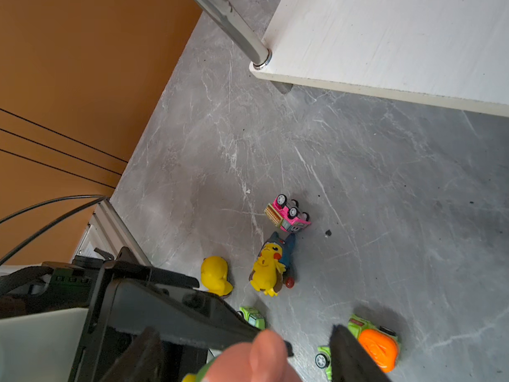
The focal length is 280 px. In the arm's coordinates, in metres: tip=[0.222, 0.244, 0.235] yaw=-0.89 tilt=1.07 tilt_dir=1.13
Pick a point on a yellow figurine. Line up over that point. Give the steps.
Yellow figurine: pixel (267, 270)
Going straight down, the gripper lands at: (241, 339)
Error right in the image ≈ -0.107 m, ignoring height (the point only appears right of the landing spot because of the viewpoint)
Error up in the image ≈ 0.053 m
Image right, in the arm's axes = (cos(yaw), sin(yaw)) = (cos(-0.89), sin(-0.89)) = (0.629, -0.777)
Image up, in the arm's axes = (-sin(yaw), cos(yaw)) = (0.777, 0.629)
Move = error right × image right + error up × image up = -0.107 × (0.629, -0.777) + 0.053 × (0.777, 0.629) = (-0.026, 0.116) m
Target = tip + move = (0.222, 0.244) + (-0.026, 0.116) = (0.196, 0.360) m
Distance to move = √((-0.026)² + 0.116²) = 0.119 m
Lined up to begin with (within 0.02 m)? 0.119 ≥ 0.02, so no
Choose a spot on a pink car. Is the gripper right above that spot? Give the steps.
Pink car: pixel (288, 214)
Going straight down, the gripper lands at: (241, 339)
Error right in the image ≈ -0.084 m, ignoring height (the point only appears right of the landing spot because of the viewpoint)
Error up in the image ≈ 0.112 m
Image right, in the arm's axes = (cos(yaw), sin(yaw)) = (cos(-0.89), sin(-0.89)) = (0.629, -0.777)
Image up, in the arm's axes = (-sin(yaw), cos(yaw)) = (0.777, 0.629)
Move = error right × image right + error up × image up = -0.084 × (0.629, -0.777) + 0.112 × (0.777, 0.629) = (0.034, 0.136) m
Target = tip + move = (0.222, 0.244) + (0.034, 0.136) = (0.256, 0.380) m
Distance to move = √(0.034² + 0.136²) = 0.140 m
Lined up (within 0.02 m)? 0.140 ≥ 0.02, so no
